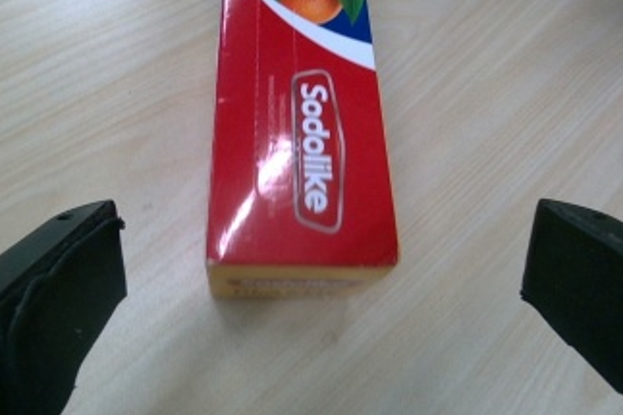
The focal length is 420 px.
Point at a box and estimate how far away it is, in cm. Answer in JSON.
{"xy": [303, 236], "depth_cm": 11.8}
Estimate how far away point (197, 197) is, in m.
0.17
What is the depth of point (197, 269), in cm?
15.7
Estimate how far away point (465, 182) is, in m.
0.19
